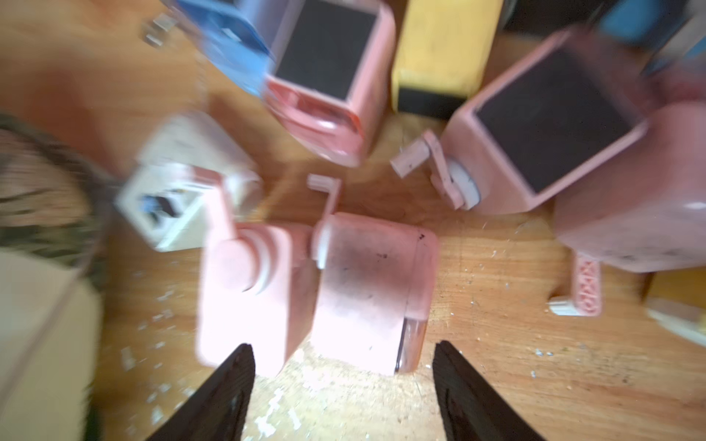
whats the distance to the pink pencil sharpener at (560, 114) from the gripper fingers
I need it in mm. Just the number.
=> 129
